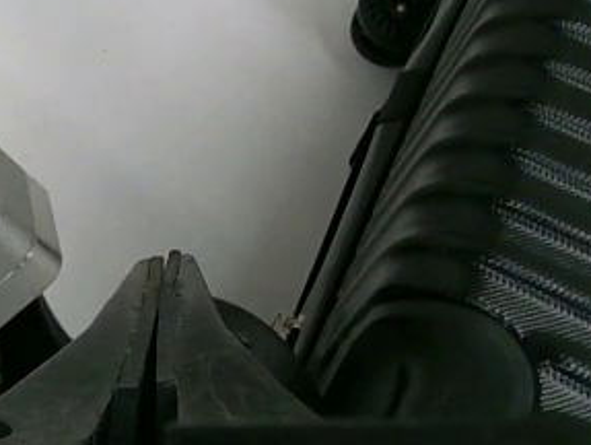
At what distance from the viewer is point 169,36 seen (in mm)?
517

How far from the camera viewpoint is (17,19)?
496 millimetres

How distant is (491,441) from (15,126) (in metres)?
0.464

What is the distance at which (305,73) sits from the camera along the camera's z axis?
20.77 inches

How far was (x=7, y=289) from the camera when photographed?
0.632 ft

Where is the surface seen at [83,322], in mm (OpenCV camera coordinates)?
(-110, 51, 420)

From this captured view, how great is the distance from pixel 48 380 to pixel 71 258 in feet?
1.172

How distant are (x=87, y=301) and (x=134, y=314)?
1.068ft

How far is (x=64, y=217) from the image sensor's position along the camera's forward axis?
44.4 centimetres

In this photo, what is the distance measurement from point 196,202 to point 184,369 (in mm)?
376

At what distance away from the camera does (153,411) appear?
88 millimetres

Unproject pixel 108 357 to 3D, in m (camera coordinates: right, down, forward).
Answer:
(-0.022, 0.016, 0.097)

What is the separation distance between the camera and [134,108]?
486 mm

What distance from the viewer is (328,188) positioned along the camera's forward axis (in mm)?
491

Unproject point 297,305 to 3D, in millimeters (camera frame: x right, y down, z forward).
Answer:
(0, 44, 448)

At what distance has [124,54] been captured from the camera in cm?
50.3
